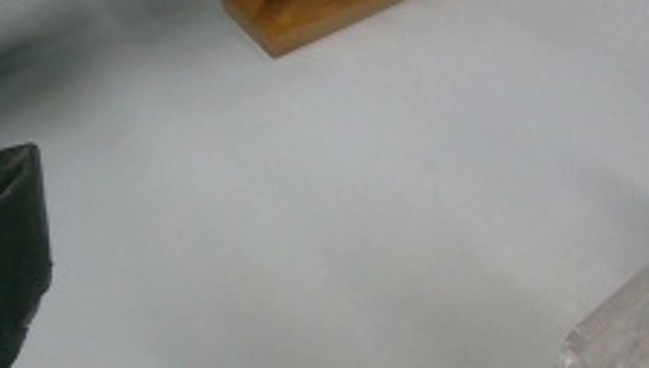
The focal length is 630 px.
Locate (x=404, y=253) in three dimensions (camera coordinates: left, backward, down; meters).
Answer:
(-0.034, -0.275, 0.029)

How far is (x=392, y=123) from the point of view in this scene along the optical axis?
12.92 inches

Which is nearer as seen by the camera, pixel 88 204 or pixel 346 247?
pixel 346 247

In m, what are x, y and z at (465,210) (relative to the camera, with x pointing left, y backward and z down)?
(-0.062, -0.288, 0.011)

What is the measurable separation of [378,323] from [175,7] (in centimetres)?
26.6

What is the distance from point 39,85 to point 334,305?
0.233 meters

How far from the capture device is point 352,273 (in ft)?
0.885

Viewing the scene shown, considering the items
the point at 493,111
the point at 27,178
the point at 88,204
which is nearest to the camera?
the point at 27,178

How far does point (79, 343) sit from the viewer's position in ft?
0.835

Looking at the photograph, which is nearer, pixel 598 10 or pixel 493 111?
pixel 493 111

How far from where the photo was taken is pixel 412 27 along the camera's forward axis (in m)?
0.380

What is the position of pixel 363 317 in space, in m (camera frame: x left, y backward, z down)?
(-0.015, -0.257, 0.052)

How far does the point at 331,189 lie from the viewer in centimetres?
30.1

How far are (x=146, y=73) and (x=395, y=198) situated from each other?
0.173 metres

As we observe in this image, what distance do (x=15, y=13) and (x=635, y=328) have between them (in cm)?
42.3

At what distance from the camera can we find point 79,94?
360 mm

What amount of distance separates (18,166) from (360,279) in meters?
0.204

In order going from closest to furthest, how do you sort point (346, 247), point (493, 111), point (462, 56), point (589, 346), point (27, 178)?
point (27, 178) → point (589, 346) → point (346, 247) → point (493, 111) → point (462, 56)

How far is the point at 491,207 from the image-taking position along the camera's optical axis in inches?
11.38

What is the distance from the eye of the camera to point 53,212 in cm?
30.1

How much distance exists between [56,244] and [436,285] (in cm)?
17.1

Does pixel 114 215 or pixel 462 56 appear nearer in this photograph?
pixel 114 215

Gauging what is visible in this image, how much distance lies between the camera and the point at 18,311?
0.075 metres
